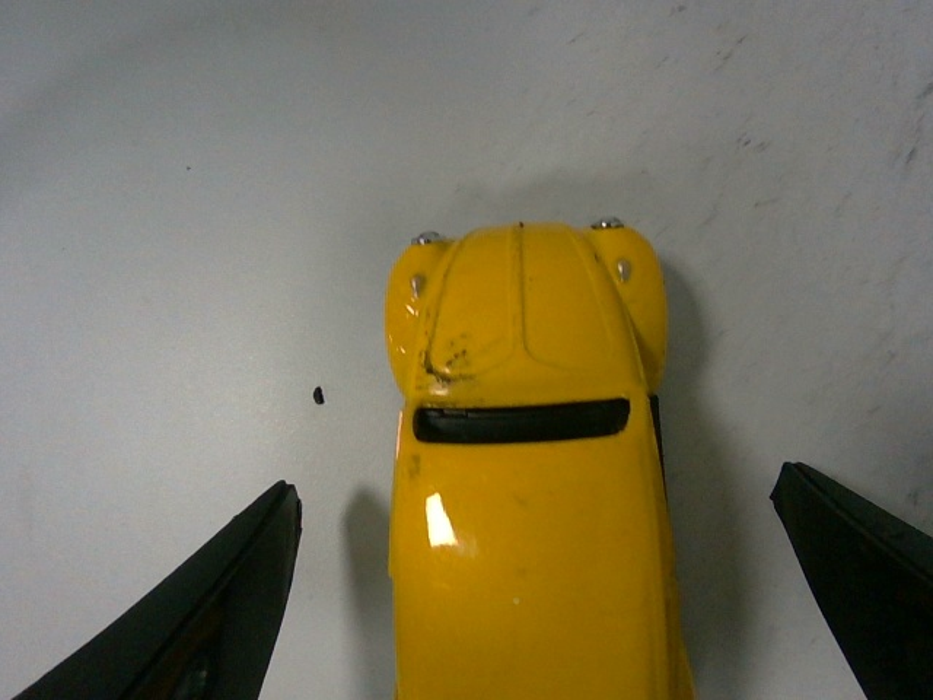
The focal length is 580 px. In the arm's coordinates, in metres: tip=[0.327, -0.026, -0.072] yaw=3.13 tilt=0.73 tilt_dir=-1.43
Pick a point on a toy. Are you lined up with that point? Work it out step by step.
Toy: at (525, 467)
Where the gripper would land if it went straight down: (512, 487)
Error right in the picture ≈ 0.003 m
Error up in the picture ≈ 0.004 m
Picture right, in the arm's axes = (cos(yaw), sin(yaw)) = (cos(3.13), sin(3.13)) = (-1.000, 0.012)
Picture up, in the arm's axes = (-sin(yaw), cos(yaw)) = (-0.012, -1.000)
Move = error right * picture right + error up * picture up = 0.003 * (-1.000, 0.012) + 0.004 * (-0.012, -1.000) = (-0.003, -0.004) m
New position = tip + move = (0.327, -0.026) + (-0.003, -0.004) = (0.324, -0.030) m
Length of the move = sqrt((-0.003)^2 + (-0.004)^2) = 0.005 m
Lined up (within 0.02 m)? 0.005 < 0.02, so yes
